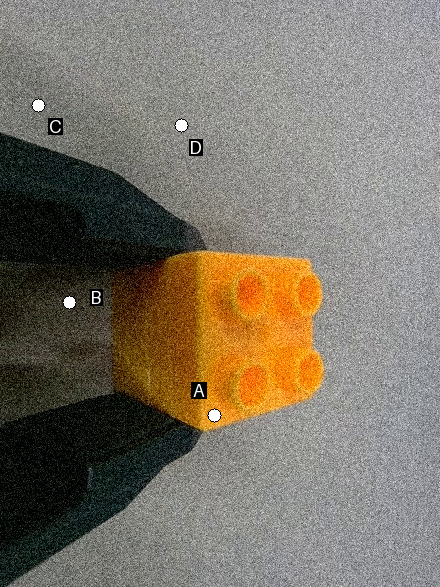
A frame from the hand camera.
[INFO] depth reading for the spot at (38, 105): 0.081 m
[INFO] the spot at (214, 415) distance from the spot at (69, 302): 0.042 m
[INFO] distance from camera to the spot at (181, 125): 0.106 m
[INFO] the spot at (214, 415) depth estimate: 0.065 m
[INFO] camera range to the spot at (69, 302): 0.082 m
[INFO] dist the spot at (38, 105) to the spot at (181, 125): 0.040 m
